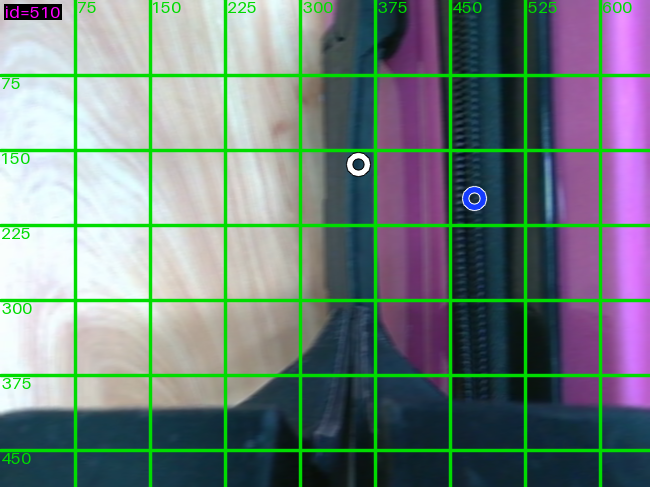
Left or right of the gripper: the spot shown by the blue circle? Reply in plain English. Right, that's it.
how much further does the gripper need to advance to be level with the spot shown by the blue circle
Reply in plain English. 2.8 cm.
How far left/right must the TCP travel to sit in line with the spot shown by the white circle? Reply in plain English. 0.8 cm to the right to line up with the spot shown by the white circle.
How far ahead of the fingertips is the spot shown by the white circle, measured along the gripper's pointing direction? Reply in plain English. About 3.8 cm.
